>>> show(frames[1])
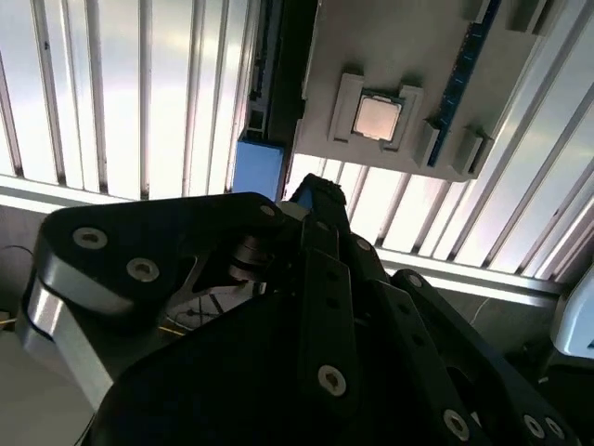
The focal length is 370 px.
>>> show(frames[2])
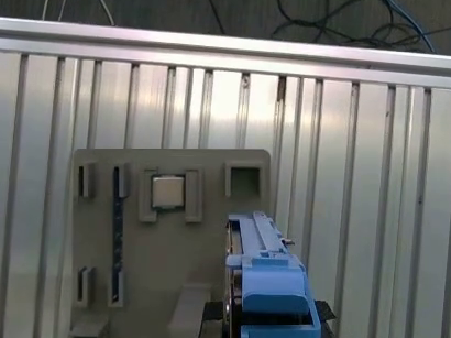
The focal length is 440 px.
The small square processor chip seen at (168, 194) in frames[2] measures 0.033 metres across.
